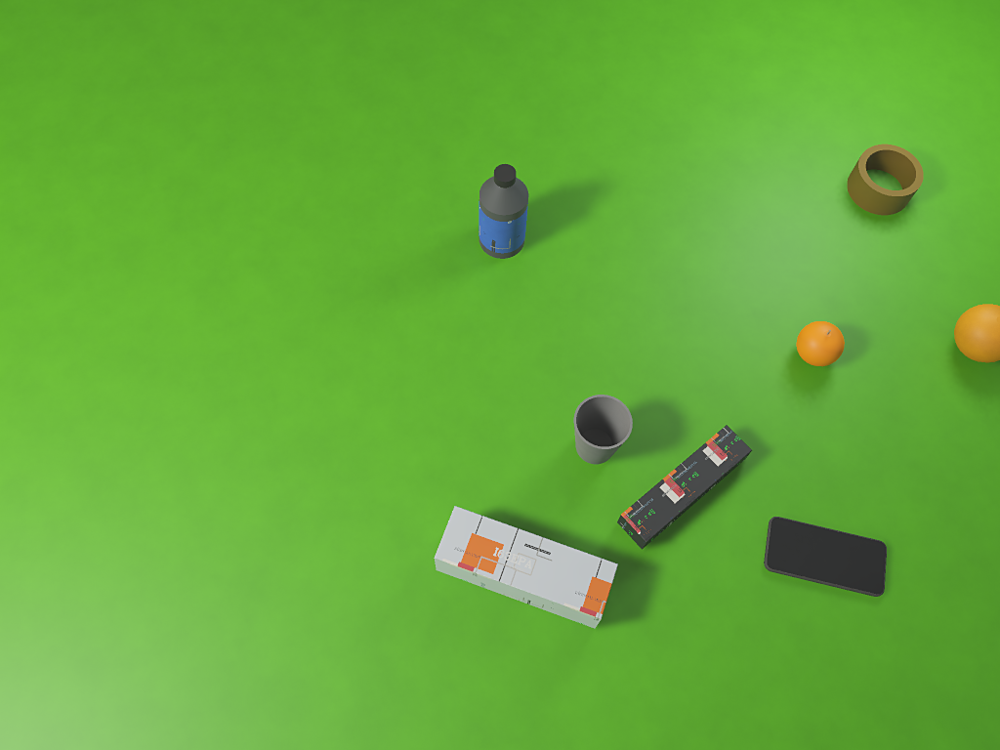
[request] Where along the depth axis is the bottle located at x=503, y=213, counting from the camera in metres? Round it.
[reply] Approx. 1.3 metres
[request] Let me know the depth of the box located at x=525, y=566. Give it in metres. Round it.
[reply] Approx. 1.1 metres
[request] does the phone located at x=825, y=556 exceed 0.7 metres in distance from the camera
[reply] Yep
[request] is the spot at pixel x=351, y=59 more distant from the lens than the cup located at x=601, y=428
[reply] Yep
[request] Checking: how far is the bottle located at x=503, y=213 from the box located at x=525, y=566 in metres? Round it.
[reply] Approx. 0.5 metres
